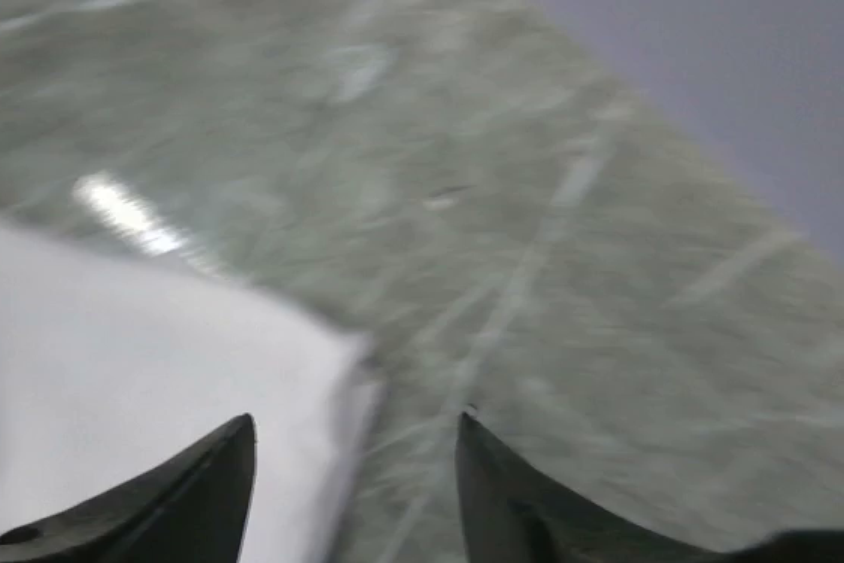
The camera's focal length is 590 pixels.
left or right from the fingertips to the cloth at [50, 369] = left
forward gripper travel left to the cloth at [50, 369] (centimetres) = 6.0
